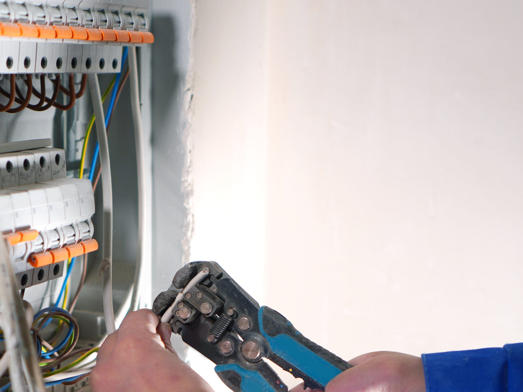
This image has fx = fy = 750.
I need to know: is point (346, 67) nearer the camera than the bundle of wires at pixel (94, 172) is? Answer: no
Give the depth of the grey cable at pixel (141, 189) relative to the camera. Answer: about 69.8 cm
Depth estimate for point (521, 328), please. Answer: about 84.7 cm
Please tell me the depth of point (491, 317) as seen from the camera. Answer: about 85.8 cm
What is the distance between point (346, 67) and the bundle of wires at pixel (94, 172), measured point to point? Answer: about 32.3 cm
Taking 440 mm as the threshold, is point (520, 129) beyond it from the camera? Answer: yes
